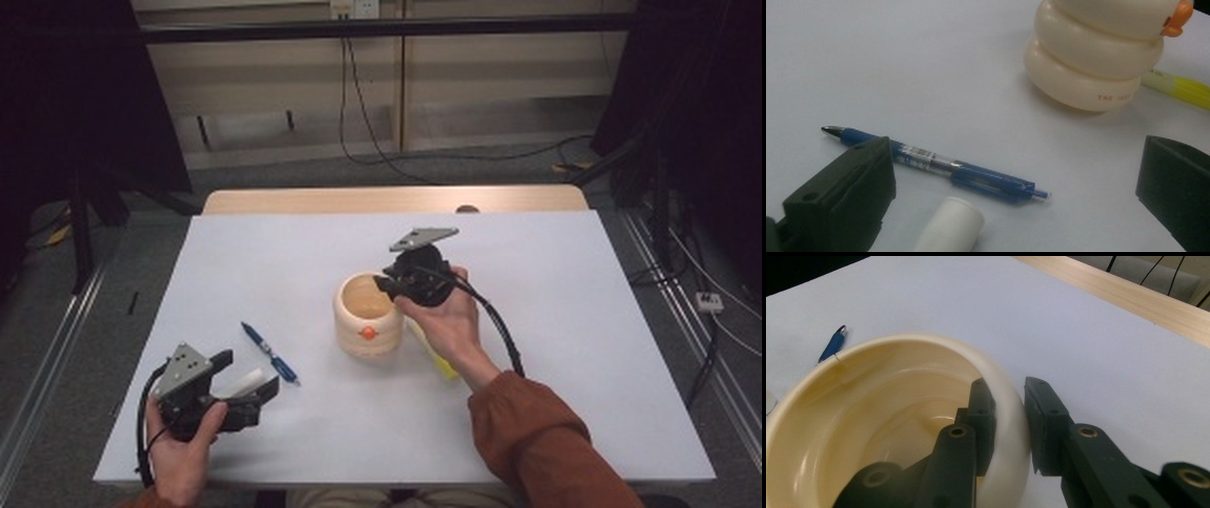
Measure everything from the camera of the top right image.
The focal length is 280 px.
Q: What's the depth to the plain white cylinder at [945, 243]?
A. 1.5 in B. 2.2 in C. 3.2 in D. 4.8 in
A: D. 4.8 in
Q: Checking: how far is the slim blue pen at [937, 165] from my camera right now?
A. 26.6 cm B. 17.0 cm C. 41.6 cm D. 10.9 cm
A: B. 17.0 cm
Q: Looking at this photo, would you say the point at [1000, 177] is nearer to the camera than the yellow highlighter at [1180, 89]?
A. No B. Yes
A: B. Yes
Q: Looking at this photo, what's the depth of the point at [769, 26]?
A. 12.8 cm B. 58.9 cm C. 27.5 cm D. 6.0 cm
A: C. 27.5 cm
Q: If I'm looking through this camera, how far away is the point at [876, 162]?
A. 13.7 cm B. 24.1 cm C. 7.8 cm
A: C. 7.8 cm
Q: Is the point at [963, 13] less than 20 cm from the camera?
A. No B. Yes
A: A. No
